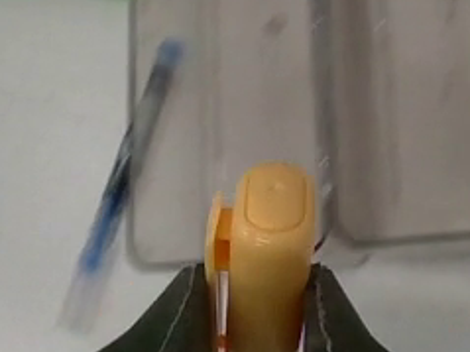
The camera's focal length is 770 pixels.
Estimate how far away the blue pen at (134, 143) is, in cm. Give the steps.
Actual size ≈ 14.4 cm
Edge pixels: (70, 328), (171, 40)
Apparent size = √((171 − 70)² + (328 − 40)²) = 305 px
Depth = focal length × actual size / apparent size = 770 × 14.4 / 305 = 36.4 cm
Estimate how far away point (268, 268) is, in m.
0.132
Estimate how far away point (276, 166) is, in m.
0.139
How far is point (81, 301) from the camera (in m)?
0.360
